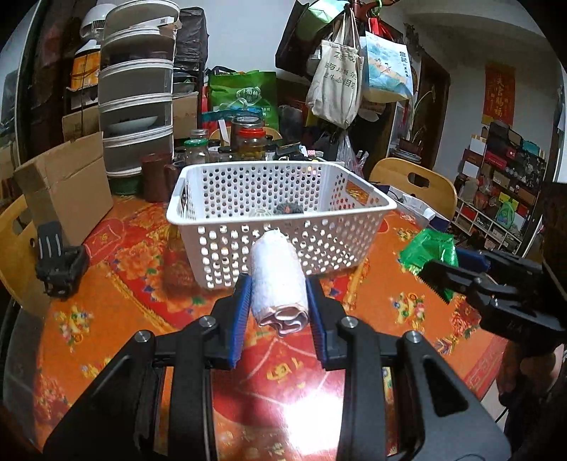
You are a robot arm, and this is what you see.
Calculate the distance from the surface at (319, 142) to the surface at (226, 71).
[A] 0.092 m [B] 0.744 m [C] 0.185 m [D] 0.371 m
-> B
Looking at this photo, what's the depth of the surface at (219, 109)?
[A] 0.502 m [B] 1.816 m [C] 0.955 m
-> C
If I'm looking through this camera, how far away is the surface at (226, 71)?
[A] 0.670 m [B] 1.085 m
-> B
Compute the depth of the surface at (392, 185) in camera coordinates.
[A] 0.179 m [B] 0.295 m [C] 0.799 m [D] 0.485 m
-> C
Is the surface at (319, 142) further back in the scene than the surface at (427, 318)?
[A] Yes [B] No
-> A
